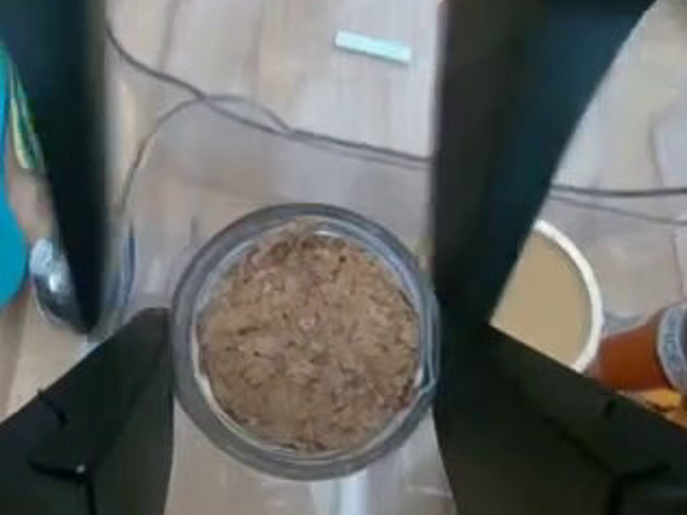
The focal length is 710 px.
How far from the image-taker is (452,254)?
11.4 cm

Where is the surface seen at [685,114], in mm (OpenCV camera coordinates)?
(178, -76, 397)

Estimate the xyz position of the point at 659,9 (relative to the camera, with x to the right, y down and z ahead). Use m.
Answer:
(0.174, -0.139, 0.415)

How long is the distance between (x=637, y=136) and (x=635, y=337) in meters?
0.140

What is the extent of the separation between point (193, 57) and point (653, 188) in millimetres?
241

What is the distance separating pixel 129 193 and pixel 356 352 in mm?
249

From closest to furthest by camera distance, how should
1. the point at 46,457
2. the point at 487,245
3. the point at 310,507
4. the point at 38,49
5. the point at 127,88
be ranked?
the point at 46,457, the point at 38,49, the point at 487,245, the point at 310,507, the point at 127,88

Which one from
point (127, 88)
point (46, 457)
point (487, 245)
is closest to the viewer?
point (46, 457)

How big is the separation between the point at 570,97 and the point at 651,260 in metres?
0.285

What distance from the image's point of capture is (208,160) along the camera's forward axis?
13.05 inches

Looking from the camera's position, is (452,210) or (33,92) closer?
(33,92)

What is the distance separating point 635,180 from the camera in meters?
0.378

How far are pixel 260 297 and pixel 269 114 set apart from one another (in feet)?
0.866

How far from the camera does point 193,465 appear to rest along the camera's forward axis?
290 millimetres

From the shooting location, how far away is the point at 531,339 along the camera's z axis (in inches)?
8.45

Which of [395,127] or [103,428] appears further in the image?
[395,127]

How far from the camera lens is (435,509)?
309 mm

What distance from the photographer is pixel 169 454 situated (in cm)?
9.2

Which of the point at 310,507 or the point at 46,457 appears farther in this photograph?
the point at 310,507

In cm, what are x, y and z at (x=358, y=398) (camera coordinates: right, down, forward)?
(0.2, 1.8, 9.5)

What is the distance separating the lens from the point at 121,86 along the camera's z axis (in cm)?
33.3

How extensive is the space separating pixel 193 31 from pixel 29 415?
0.316 m

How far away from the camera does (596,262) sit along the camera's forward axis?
0.359 metres
